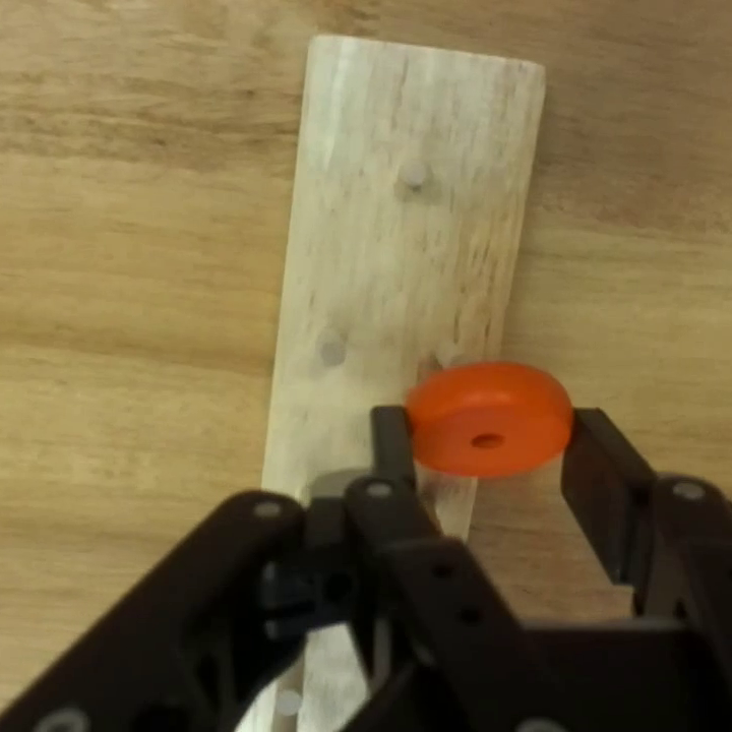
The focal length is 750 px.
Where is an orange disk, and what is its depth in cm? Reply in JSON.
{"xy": [490, 422], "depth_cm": 15.3}
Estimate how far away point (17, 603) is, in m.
0.201
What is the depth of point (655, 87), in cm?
17.9
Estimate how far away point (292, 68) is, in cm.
17.5
